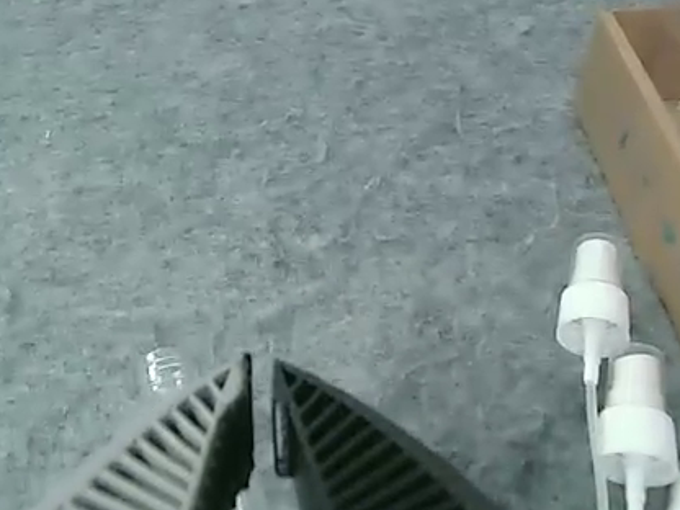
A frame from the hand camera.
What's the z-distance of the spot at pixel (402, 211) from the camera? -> 322 millimeters
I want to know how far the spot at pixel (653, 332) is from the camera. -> 285 millimeters
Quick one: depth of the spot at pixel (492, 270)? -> 303 millimeters
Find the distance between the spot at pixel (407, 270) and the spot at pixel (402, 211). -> 32 millimeters
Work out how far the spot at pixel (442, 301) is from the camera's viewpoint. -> 296 millimeters
